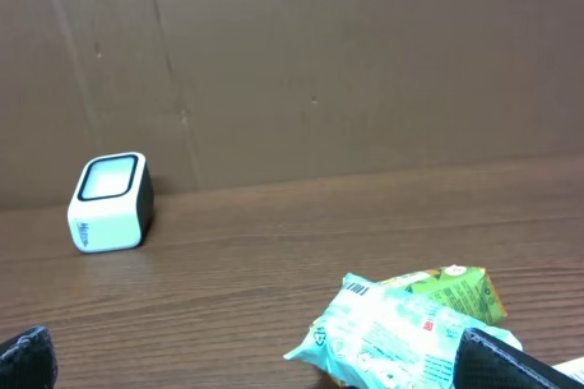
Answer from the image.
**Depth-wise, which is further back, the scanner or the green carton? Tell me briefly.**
The scanner, it's more distant.

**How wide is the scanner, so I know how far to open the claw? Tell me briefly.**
roughly 110 mm

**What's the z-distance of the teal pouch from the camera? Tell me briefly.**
248 mm from the camera.

